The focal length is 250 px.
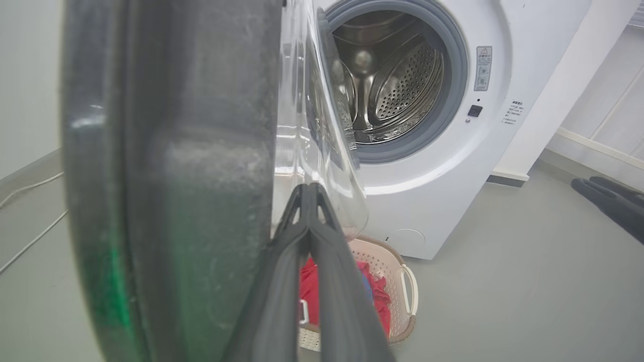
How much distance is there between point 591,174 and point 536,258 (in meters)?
1.052

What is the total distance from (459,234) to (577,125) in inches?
51.70

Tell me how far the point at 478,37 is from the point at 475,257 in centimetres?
69.3

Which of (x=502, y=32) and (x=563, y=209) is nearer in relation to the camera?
(x=502, y=32)

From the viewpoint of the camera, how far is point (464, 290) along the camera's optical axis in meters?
0.701

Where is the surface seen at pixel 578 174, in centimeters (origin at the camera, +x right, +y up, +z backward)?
(150.0, -0.3, -136.0)

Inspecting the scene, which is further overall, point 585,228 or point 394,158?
point 585,228

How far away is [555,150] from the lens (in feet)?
5.079

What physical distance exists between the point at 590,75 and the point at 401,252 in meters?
1.083

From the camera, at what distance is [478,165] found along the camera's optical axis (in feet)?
1.775

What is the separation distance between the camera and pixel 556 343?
59.9 centimetres

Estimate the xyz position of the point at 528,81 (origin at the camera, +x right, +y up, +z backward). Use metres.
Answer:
(0.381, 0.169, -0.436)

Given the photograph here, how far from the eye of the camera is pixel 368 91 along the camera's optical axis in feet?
2.803

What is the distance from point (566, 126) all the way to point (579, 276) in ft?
3.719

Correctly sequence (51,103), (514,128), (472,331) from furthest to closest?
(51,103) > (472,331) > (514,128)

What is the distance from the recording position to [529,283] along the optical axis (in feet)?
2.462

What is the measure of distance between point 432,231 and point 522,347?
0.356m

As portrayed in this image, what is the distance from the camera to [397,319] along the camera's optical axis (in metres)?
0.503

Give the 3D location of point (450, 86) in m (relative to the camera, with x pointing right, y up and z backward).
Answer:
(0.255, 0.171, -0.477)

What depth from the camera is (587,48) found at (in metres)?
0.882

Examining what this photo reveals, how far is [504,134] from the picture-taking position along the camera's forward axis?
496 millimetres

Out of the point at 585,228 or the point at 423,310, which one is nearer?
the point at 423,310

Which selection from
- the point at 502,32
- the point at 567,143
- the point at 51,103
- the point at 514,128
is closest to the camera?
the point at 502,32
